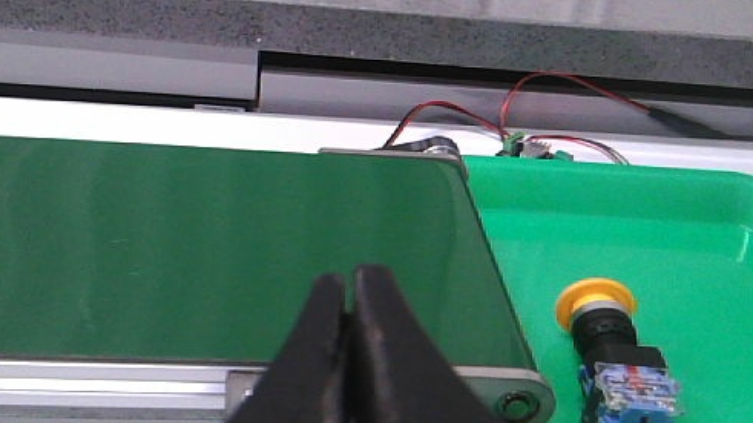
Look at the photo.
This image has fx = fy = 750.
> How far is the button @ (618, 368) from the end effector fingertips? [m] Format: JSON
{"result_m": 0.250}
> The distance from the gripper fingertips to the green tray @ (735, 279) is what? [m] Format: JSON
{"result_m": 0.395}
